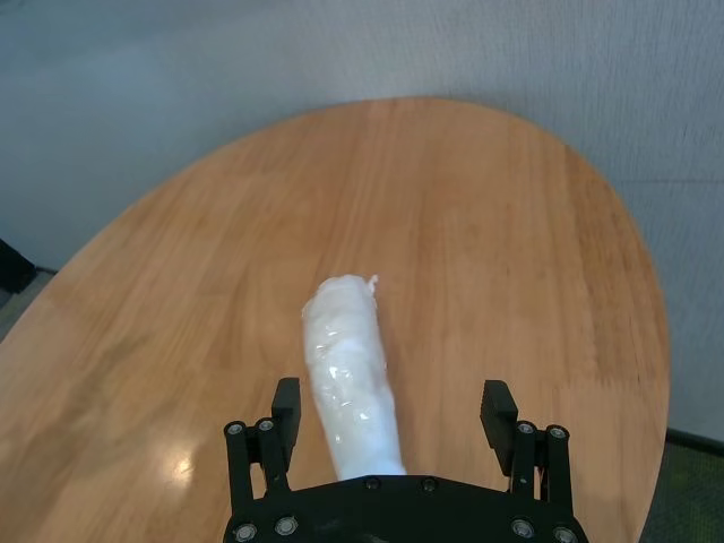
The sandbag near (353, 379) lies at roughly 24 cm from the camera.
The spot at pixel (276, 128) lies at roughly 56 cm from the camera.
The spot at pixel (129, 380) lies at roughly 36 cm from the camera.
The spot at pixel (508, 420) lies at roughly 15 cm from the camera.
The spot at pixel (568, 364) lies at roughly 25 cm from the camera.
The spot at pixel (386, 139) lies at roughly 46 cm from the camera.
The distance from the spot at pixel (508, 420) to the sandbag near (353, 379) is 11 cm.
